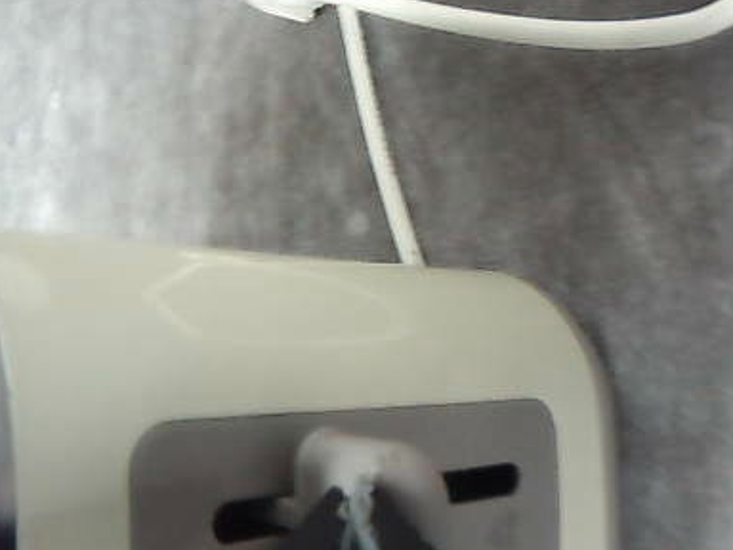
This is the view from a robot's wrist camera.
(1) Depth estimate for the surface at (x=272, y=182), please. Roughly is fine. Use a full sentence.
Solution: Seen from the camera, the surface at (x=272, y=182) lies at a depth of 38 centimeters.
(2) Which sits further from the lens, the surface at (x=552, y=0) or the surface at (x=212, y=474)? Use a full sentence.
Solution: In terms of distance to the camera, between the surface at (x=212, y=474) and the surface at (x=552, y=0) the larger belongs to the surface at (x=552, y=0).
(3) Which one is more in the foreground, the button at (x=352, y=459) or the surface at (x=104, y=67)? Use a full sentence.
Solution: Checking the button at (x=352, y=459) against the surface at (x=104, y=67), the one with less depth is the button at (x=352, y=459).
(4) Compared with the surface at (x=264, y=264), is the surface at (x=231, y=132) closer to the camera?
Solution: Nope.
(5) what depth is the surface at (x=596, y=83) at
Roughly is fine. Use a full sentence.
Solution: The distance from the camera to the surface at (x=596, y=83) is 26 centimeters.
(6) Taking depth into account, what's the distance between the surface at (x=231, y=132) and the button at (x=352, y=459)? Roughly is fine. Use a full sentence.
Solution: The vector from the surface at (x=231, y=132) to the button at (x=352, y=459) has a length of 29 centimeters.
